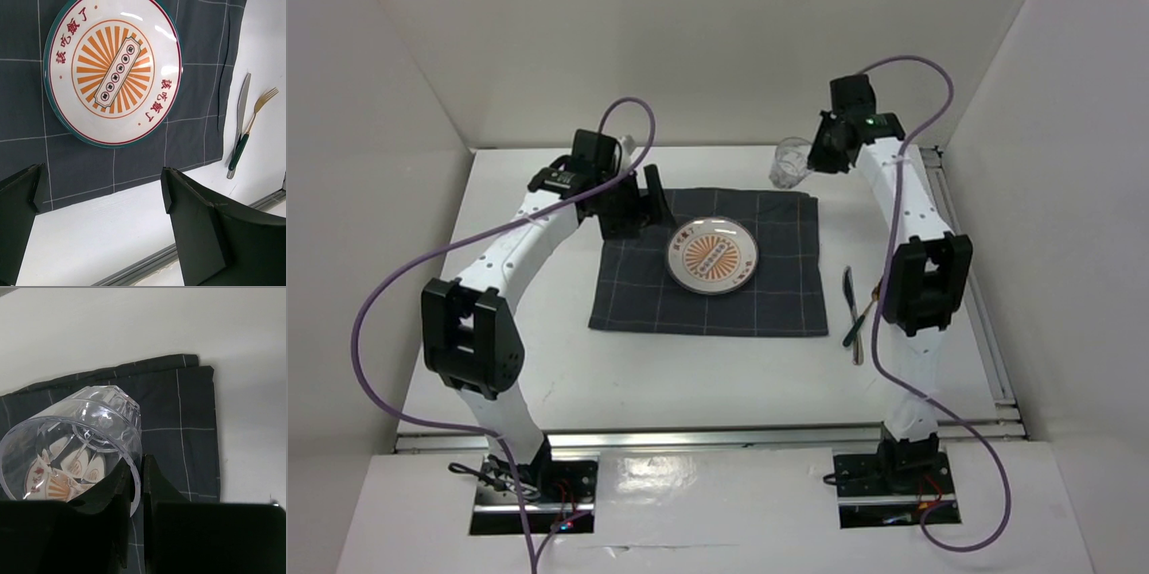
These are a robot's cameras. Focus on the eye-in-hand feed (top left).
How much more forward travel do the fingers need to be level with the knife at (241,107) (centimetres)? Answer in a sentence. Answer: The approach depth from the fingertips to the knife at (241,107) is about 26.9 cm.
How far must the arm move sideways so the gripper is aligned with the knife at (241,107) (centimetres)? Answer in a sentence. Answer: The horizontal offset in the image from the tool tip to the knife at (241,107) is 26.0 cm to the right.
